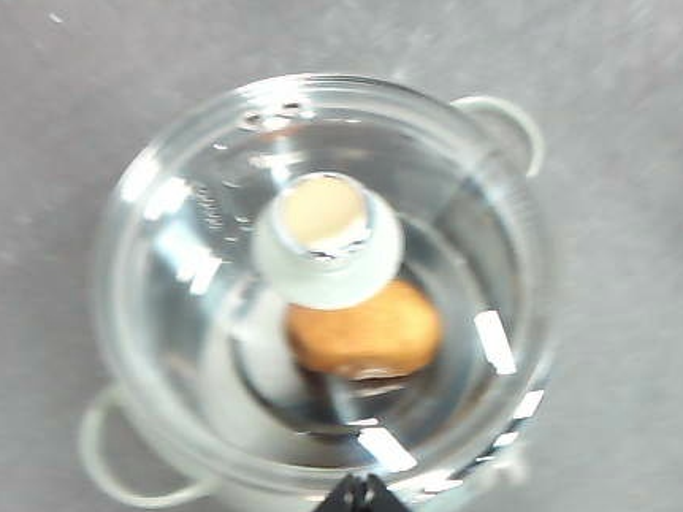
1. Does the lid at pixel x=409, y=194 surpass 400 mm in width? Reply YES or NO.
NO.
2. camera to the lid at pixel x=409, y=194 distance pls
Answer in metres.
Approximately 0.435 m.
